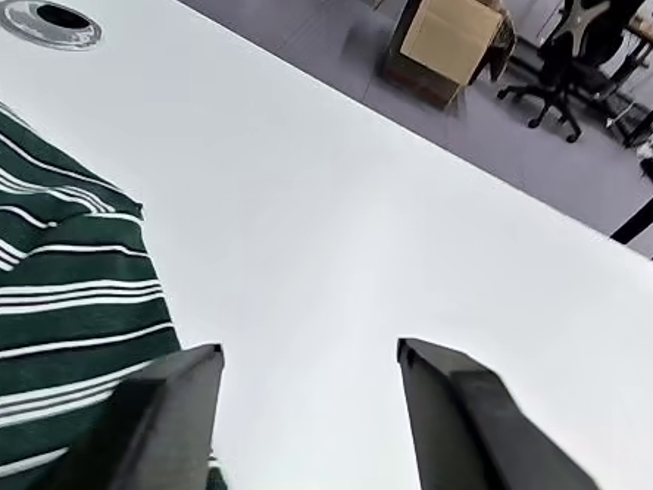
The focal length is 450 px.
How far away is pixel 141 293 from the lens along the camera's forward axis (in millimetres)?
177

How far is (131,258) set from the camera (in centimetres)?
18.5

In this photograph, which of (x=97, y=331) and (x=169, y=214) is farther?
(x=169, y=214)

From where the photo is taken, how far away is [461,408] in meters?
0.066

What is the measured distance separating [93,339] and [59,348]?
0.011 metres

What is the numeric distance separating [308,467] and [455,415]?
0.108 metres

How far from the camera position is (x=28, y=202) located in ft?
0.606

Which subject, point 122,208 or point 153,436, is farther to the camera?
point 122,208

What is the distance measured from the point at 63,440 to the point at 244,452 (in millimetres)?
57

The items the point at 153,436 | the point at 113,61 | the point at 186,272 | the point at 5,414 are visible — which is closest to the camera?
the point at 153,436

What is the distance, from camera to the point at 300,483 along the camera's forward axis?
0.493 feet

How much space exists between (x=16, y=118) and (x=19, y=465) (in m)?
0.166

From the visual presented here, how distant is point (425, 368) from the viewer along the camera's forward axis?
3.19 inches

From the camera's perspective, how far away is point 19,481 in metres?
0.120

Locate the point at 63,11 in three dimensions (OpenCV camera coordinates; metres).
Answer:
(-0.172, -0.152, 0.315)

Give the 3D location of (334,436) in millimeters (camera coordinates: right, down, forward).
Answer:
(3, 76, 169)

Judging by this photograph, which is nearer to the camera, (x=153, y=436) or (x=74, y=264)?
(x=153, y=436)

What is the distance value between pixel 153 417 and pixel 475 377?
2.03 inches

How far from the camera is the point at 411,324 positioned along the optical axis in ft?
0.774

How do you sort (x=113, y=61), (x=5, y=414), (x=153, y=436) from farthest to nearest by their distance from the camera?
(x=113, y=61), (x=5, y=414), (x=153, y=436)

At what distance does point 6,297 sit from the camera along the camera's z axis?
0.152m

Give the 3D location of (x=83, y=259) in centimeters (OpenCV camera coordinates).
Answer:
(-9.4, 0.6, 17.3)
